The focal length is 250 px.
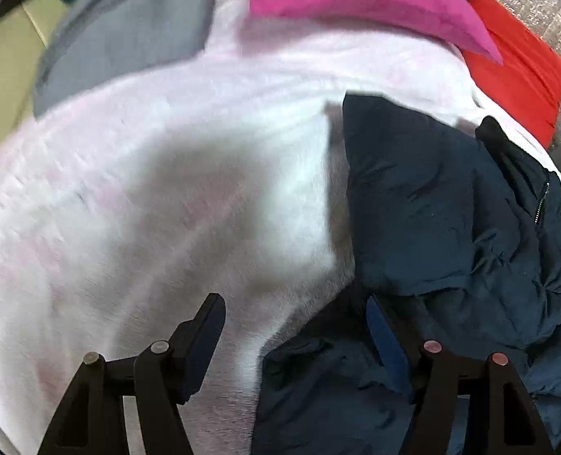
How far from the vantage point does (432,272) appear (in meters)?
0.113

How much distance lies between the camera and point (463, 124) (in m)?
0.256

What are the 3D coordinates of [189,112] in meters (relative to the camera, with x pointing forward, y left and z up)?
(0.190, 0.079, 0.098)

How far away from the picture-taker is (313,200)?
0.534 ft

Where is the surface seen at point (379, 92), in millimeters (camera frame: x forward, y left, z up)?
(246, -113, 158)

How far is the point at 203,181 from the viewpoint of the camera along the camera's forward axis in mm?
158

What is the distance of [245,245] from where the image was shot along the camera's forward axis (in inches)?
5.68

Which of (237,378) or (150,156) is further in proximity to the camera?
(150,156)

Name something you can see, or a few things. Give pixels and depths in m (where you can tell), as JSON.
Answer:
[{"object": "navy padded jacket", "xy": [437, 217]}, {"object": "grey garment", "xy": [131, 25]}, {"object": "pale pink blanket", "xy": [150, 196], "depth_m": 0.148}, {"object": "red cushion", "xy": [518, 74]}]

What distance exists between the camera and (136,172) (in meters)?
0.153

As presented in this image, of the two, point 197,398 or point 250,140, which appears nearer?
point 197,398

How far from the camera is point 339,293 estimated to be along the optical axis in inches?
5.50

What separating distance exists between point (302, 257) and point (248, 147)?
8.7cm

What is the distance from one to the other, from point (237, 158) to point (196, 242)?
66mm

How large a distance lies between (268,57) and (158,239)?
25.9 cm

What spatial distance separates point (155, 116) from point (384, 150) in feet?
0.622

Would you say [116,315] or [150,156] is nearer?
[116,315]

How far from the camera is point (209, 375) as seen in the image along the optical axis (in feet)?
0.364
